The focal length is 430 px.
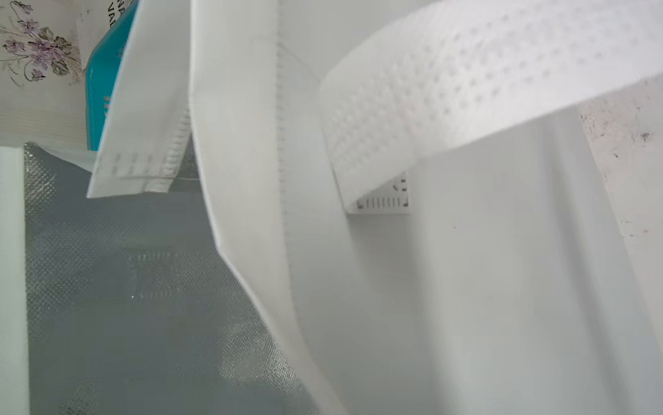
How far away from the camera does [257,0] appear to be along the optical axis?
3.82 inches

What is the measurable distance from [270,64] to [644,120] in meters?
0.278

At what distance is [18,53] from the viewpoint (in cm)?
62.9

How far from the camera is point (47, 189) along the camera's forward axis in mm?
173

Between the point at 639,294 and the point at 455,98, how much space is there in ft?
0.865

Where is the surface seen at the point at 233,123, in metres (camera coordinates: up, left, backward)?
(0.016, 0.019, -0.089)

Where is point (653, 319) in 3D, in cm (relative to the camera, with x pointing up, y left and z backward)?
(-6.6, -20.4, -25.6)

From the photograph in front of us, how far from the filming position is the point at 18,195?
0.168 metres

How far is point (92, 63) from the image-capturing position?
0.559 meters

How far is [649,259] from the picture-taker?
0.260m

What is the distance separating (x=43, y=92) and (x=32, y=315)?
0.592 meters

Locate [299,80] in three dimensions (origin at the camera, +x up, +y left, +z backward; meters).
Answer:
(0.028, 0.007, -0.102)

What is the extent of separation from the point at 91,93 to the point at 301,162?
1.827 ft

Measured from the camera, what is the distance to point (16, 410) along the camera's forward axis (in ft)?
0.516

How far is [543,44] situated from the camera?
69 mm

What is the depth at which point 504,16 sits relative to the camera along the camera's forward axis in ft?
0.232
